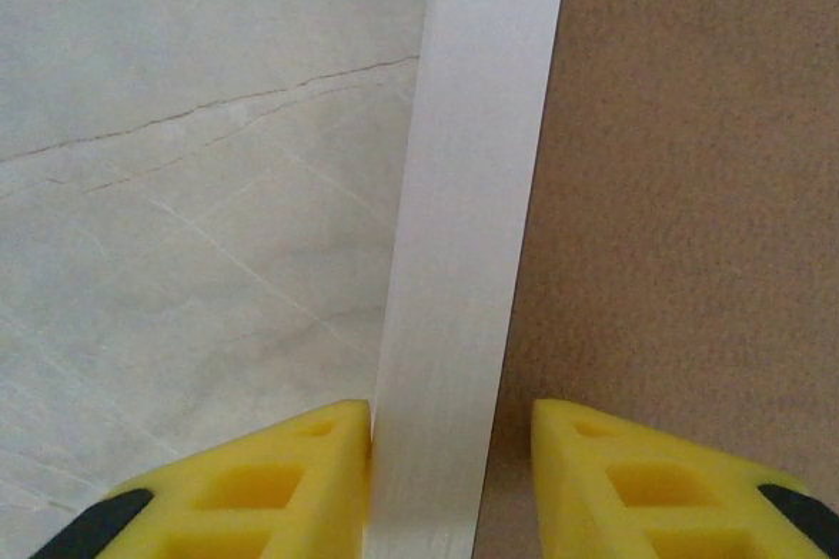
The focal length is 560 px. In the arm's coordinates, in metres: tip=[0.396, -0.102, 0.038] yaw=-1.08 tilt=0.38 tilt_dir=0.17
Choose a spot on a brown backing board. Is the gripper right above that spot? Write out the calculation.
Brown backing board: at (715, 287)
Spot straight below the gripper: (453, 430)
Gap right in the picture ≈ 0.057 m
Gap up in the picture ≈ 0.018 m
Picture right, in the arm's axes = (cos(yaw), sin(yaw)) = (cos(-1.08), sin(-1.08)) = (0.471, -0.882)
Picture up, in the arm's axes = (-sin(yaw), cos(yaw)) = (0.882, 0.471)
Move = gap right × picture right + gap up × picture up = 0.057 × (0.471, -0.882) + 0.018 × (0.882, 0.471) = (0.043, -0.042) m
Target = tip + move = (0.396, -0.102) + (0.043, -0.042) = (0.439, -0.144) m
Length of the move = √(0.043² + (-0.042)²) = 0.060 m
Lined up (within 0.02 m)? 0.060 ≥ 0.02, so no
